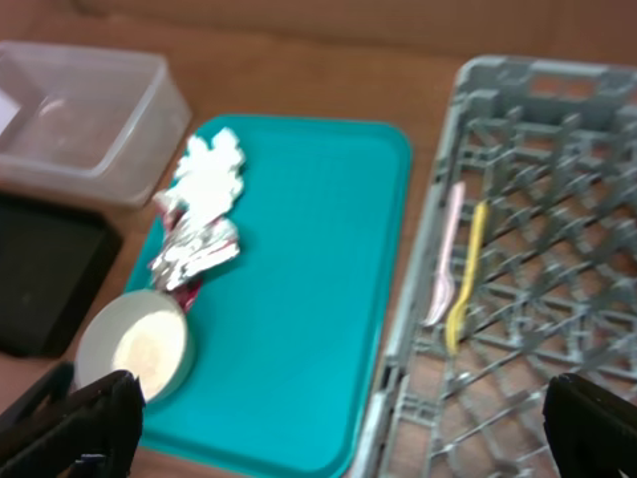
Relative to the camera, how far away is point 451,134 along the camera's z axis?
408 millimetres

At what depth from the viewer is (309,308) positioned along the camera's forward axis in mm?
469

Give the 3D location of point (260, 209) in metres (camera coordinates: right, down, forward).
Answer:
(-0.071, -0.037, 0.540)

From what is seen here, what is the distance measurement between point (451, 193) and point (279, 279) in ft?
0.701

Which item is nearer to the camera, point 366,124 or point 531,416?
point 531,416

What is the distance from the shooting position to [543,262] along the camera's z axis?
1.395 feet

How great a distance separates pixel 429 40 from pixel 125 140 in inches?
16.28

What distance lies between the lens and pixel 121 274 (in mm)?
548

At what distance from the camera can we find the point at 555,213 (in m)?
0.439

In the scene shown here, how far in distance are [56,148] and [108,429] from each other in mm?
710

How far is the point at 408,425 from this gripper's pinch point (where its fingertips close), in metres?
0.339

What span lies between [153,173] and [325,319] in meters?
0.311

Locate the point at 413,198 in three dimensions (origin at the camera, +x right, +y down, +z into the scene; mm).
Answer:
(111, -47, 499)

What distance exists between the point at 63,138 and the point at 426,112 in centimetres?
54.7

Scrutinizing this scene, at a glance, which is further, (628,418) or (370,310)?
(370,310)

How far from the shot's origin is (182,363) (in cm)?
43.6

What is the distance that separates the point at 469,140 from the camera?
0.483 metres

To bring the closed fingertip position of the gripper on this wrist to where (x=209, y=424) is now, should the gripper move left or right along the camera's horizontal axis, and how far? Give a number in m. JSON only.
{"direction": "left", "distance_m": 0.115}

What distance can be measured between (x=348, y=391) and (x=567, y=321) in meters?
0.219

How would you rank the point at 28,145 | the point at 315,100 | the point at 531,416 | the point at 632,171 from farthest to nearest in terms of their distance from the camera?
the point at 28,145 → the point at 315,100 → the point at 632,171 → the point at 531,416

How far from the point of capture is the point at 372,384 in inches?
16.54

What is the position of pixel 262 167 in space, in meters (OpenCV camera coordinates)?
(-0.073, -0.093, 0.568)

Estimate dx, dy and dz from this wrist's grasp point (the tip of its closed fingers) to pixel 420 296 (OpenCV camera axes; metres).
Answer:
(0.090, 0.020, 0.305)

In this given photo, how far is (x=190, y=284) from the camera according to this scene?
50.2 cm

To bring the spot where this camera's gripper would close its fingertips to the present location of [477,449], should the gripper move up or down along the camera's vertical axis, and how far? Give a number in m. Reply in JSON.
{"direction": "down", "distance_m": 0.152}

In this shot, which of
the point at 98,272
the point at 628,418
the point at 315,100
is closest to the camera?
the point at 628,418

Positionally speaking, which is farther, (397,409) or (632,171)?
(632,171)
